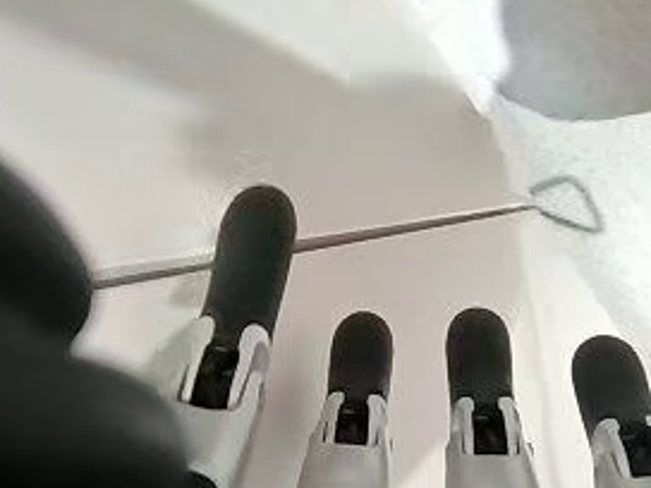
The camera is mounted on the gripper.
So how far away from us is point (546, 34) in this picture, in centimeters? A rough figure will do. about 54cm
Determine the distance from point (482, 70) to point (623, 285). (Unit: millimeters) about 194mm
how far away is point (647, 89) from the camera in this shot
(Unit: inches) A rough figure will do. about 20in
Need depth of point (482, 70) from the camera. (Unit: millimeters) about 559mm
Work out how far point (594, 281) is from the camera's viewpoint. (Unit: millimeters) about 527mm
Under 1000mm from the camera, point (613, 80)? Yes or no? yes
